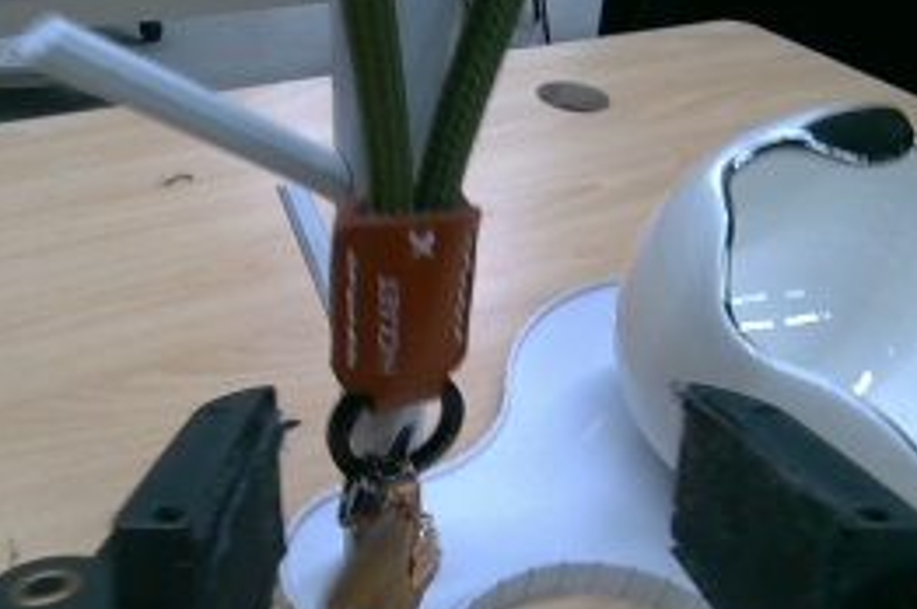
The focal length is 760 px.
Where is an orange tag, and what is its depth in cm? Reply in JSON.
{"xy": [400, 253], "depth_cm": 12.2}
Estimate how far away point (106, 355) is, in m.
0.29
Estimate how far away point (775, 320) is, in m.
0.26
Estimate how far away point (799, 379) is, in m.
0.18
